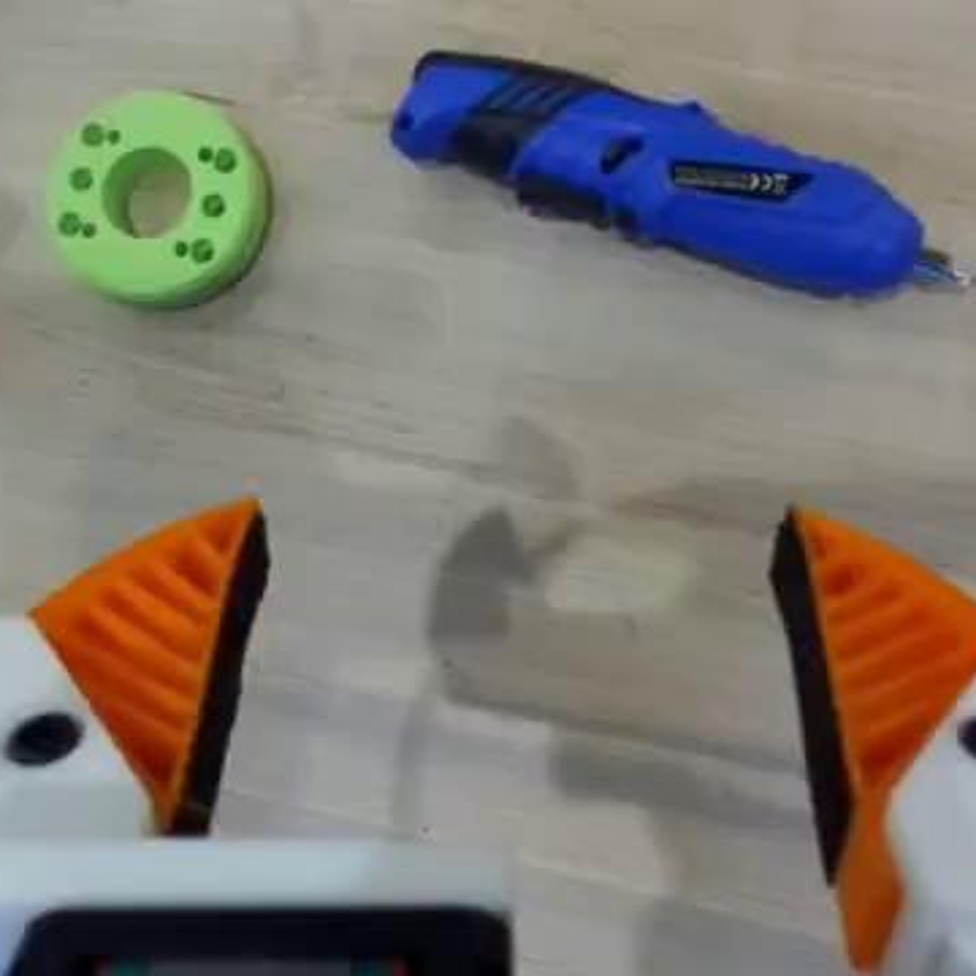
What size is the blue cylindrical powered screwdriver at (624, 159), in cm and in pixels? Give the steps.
Physical size ~ 22.1 cm
Edges: (404, 95), (948, 255)
Size in the image = sqrt((948 - 404)**2 + (255 - 95)**2) = 567 px
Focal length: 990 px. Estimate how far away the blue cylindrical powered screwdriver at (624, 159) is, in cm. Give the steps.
Depth = focal length * physical size / size in the image = 990 * 22.1 / 567 = 38.6 cm
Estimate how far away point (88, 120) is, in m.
0.407
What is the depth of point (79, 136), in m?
0.407
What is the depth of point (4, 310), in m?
0.427
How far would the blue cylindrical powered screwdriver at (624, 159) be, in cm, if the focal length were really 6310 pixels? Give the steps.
Depth = focal length * physical size / size in the image = 6310 * 22.1 / 567 = 245.9 cm
